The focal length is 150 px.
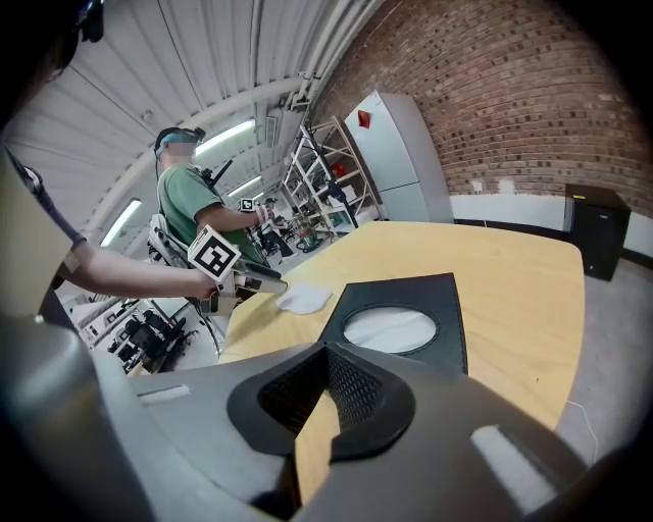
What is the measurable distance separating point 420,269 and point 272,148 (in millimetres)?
4561

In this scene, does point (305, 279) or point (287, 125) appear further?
point (287, 125)

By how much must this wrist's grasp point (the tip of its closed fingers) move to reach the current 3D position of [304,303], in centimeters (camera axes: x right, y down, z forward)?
(-3.9, 2.9, 21.4)

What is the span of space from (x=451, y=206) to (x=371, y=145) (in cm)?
108.8

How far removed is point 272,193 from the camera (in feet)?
14.622

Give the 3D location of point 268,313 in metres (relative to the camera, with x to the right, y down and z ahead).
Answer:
(-0.141, 0.120, 0.356)

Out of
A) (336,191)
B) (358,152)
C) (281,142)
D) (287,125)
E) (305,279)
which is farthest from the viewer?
(281,142)

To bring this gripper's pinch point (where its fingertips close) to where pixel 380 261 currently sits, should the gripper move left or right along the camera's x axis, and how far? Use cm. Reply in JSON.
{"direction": "right", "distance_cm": 12.1}

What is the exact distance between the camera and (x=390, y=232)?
41.5 cm

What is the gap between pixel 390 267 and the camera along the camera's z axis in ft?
0.928

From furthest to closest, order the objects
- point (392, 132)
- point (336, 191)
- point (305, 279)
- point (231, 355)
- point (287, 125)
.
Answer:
point (287, 125)
point (336, 191)
point (392, 132)
point (305, 279)
point (231, 355)

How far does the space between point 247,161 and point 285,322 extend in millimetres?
4499

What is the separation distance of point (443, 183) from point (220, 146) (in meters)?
3.585

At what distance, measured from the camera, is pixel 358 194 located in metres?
2.602

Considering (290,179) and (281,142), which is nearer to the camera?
(281,142)

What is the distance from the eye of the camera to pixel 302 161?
297.3 cm

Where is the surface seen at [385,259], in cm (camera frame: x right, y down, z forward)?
(12.5, -1.1, 31.5)

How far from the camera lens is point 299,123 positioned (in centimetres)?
245.2

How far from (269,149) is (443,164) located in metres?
3.872

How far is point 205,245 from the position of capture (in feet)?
0.673

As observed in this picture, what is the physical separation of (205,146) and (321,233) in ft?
9.891

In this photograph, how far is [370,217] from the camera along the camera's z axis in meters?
2.214

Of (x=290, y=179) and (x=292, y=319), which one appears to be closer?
(x=292, y=319)

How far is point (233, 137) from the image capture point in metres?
2.106

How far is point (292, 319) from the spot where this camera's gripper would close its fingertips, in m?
0.203

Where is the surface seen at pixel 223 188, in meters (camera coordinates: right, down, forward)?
(-2.988, -2.242, 3.741)

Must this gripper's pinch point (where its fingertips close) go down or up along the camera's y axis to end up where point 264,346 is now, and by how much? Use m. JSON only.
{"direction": "down", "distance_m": 0.099}
